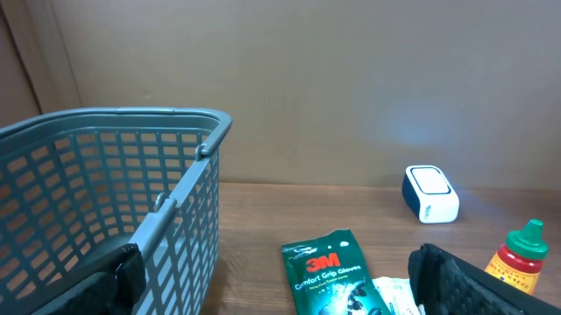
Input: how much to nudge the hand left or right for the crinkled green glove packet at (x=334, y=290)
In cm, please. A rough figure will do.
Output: Right 8 centimetres.
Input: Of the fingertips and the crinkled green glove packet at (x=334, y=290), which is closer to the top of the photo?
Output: The fingertips.
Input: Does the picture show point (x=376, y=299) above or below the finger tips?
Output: Below.
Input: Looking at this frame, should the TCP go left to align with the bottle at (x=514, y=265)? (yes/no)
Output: No.
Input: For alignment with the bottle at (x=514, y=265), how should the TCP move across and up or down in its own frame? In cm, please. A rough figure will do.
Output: Right 28 centimetres, down 19 centimetres.
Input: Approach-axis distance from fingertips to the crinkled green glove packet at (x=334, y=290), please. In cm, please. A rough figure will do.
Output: Approx. 23 centimetres.
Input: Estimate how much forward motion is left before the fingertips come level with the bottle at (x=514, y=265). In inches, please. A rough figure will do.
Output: Approx. 7 inches.
